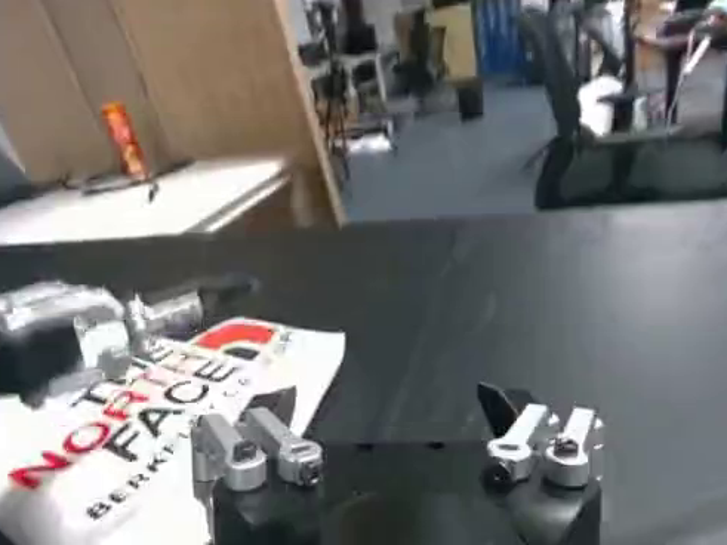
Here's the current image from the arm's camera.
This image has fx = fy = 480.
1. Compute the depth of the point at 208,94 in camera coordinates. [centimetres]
152.8
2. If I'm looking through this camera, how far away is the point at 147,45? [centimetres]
151.5
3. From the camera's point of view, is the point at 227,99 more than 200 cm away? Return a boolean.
false
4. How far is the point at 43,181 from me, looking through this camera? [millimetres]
1890
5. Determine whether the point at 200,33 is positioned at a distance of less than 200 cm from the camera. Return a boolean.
true
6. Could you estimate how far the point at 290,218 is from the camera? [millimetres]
1380
